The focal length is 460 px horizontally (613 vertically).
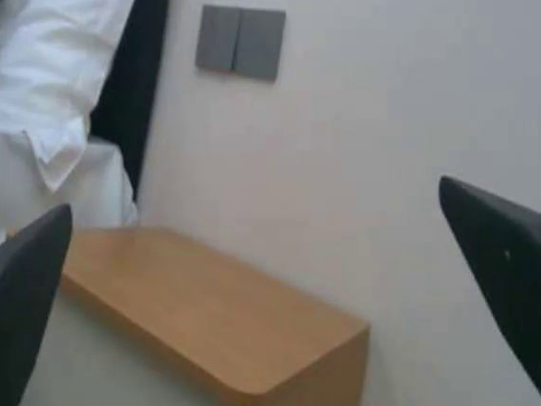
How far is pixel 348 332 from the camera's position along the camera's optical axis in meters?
0.627

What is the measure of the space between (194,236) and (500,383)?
0.501m

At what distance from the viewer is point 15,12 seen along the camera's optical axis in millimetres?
727

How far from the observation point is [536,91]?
594 mm

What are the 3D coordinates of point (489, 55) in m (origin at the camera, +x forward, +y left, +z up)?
(0.620, -0.282, 0.145)

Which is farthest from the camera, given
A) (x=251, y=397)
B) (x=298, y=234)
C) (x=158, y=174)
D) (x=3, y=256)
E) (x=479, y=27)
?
(x=158, y=174)

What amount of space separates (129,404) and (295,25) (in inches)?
20.03

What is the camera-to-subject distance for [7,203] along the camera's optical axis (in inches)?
25.50

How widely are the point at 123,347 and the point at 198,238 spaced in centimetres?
37.8

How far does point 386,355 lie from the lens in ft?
2.228

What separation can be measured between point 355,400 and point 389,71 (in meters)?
0.356

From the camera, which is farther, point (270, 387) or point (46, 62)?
point (46, 62)

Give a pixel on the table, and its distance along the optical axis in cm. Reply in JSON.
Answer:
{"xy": [193, 311], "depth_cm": 52.0}

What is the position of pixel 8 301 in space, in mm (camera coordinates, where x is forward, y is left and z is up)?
(90, 54, -15)

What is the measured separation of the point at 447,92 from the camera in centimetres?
64.5

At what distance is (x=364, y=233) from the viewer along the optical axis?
0.697 m

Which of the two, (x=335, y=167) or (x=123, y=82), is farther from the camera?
(x=123, y=82)

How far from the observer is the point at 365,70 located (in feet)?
2.295
